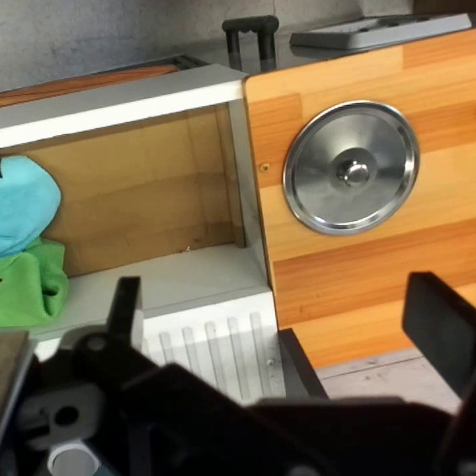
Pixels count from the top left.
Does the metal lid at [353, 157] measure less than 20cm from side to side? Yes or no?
yes
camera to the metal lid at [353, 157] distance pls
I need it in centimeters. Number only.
34.1
